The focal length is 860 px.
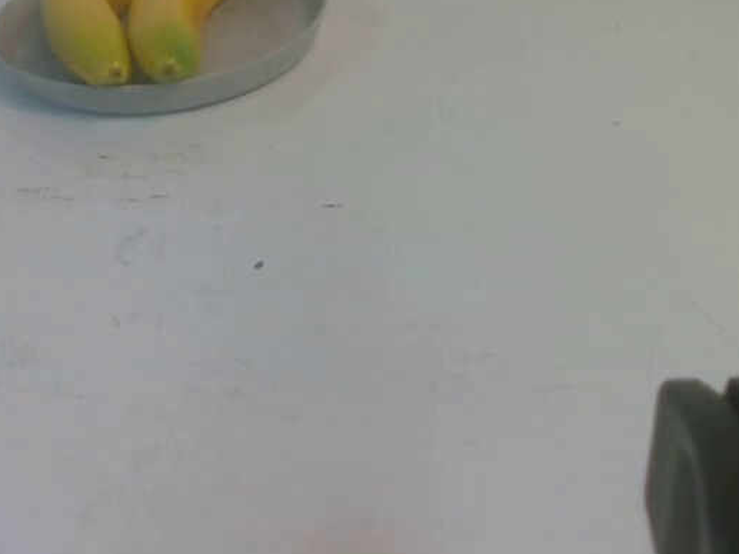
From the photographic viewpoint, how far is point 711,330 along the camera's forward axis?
0.983 feet

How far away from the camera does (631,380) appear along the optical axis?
0.935ft

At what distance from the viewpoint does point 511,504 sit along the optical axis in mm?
253

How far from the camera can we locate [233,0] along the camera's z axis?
0.513 m

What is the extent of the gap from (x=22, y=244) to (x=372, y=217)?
0.472 ft

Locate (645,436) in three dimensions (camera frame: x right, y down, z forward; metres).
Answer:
(0.086, 0.049, 0.268)

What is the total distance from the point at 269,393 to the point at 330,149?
14.8 cm

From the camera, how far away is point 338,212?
14.36 inches

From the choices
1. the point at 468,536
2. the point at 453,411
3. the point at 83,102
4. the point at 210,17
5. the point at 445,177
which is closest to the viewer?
the point at 468,536

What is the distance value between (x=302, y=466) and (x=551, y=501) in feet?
0.249

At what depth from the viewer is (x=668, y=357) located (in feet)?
0.956

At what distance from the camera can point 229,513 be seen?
0.258 metres

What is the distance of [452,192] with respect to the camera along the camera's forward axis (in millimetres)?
370

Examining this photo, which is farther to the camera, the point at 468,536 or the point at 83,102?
the point at 83,102

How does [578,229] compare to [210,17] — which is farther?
[210,17]

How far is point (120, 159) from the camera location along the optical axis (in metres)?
0.406

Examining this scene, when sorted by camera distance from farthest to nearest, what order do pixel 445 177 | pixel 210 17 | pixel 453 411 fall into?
pixel 210 17 → pixel 445 177 → pixel 453 411

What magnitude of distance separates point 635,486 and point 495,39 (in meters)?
0.289

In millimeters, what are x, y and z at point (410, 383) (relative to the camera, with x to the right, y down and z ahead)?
(14, 36, 291)

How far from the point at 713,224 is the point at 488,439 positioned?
141 mm

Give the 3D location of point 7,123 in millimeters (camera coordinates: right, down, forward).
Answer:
(-178, -76, 437)

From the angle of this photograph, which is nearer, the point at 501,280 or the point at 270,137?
the point at 501,280

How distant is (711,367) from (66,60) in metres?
0.335
